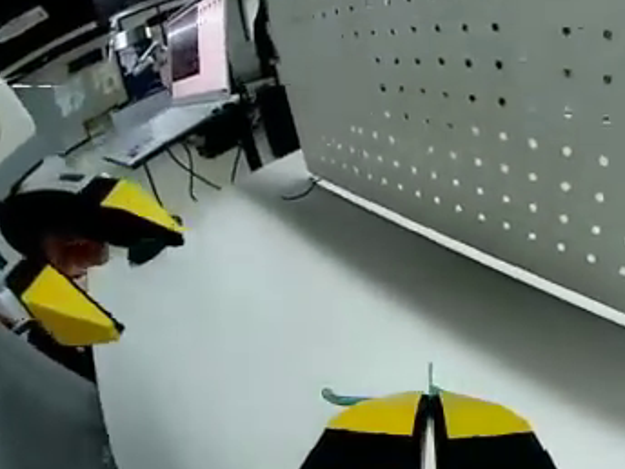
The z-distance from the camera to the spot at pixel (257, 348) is 33 centimeters.
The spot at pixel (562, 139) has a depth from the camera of 19 centimeters.
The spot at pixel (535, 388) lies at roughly 21 centimeters from the camera.
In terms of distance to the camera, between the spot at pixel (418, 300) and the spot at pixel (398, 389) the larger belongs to the spot at pixel (418, 300).
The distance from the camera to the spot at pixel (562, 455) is 16 centimeters.
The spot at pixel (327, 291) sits 36 centimeters from the camera.
